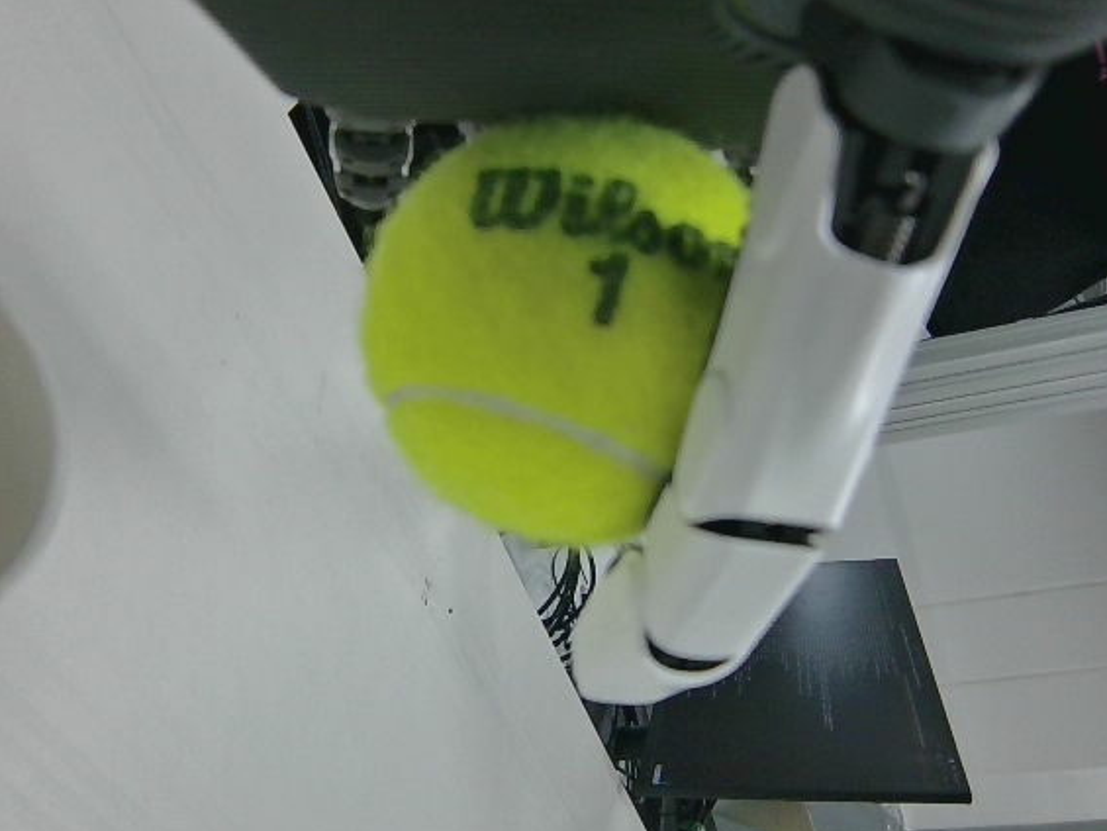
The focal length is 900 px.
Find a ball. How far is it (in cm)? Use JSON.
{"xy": [553, 330], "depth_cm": 9.6}
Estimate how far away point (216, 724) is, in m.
0.439
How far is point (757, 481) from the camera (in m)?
0.088
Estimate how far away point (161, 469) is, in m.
0.414
